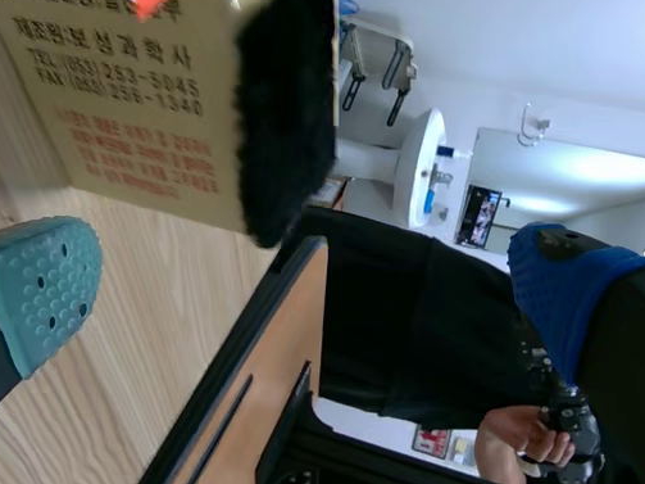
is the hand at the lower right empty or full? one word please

full

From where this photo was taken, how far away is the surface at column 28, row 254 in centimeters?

9.2 cm.

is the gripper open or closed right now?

the gripper is open, with its two fingers spread wide apart.

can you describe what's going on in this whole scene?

the view is turned sideways, with a tan surface printed with korean text and a fuzzy black edge close to the camera, above a light wood-grain surface. a person in dark clothes is holding a black device at the lower right. a white sink and a mirror are on the wall in the background.

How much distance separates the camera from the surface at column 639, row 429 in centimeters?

7.5 cm.

